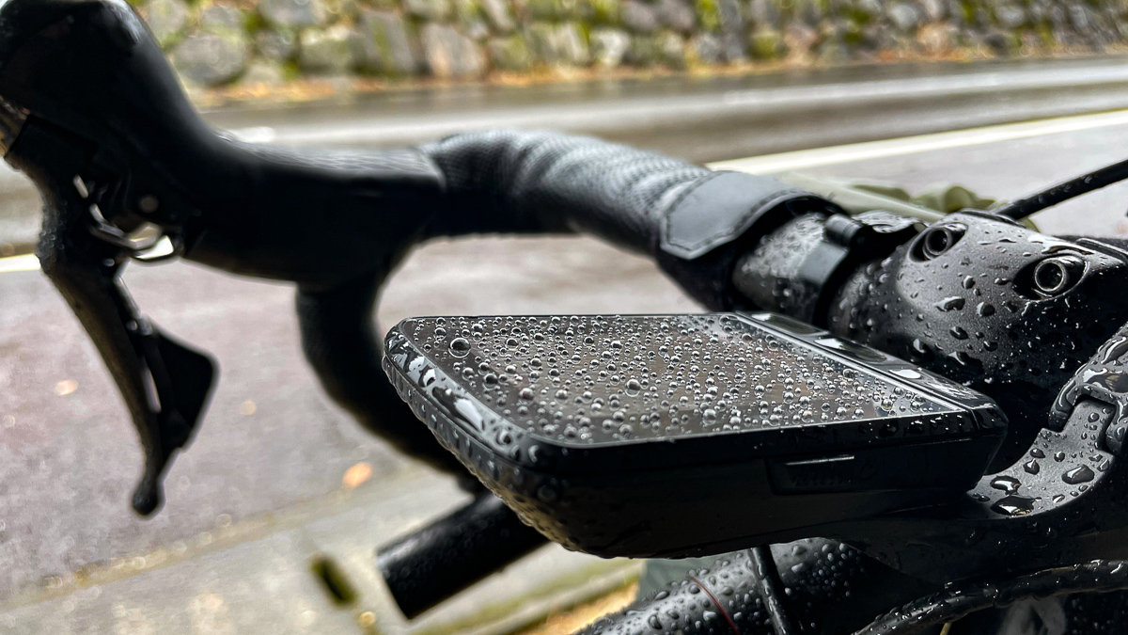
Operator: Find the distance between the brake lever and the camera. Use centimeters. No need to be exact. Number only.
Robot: 32
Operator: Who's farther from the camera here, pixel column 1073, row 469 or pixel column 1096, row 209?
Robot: pixel column 1096, row 209
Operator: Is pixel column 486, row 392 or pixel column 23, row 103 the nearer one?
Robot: pixel column 486, row 392
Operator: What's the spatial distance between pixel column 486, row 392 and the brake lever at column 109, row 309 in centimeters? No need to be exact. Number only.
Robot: 17
